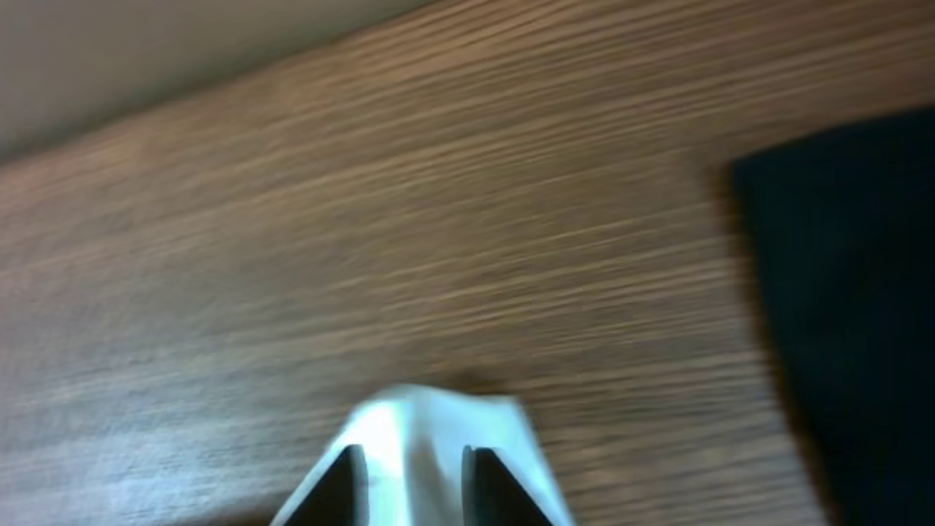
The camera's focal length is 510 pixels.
[request] The black garment @ (835, 191) sideways from the fingers: how far?
A. 0.105m to the right
B. 0.105m to the left
[reply] A
[request] In the direction the fingers point, how far is the black garment @ (835, 191) ahead of the jaws?
A. 0.168m
B. 0.098m
C. 0.057m
[reply] C
[request] What's the image-vertical offset of the black garment @ (835, 191) from the gripper's line in the wrist camera?
A. 0.038m up
B. 0.038m down
[reply] A
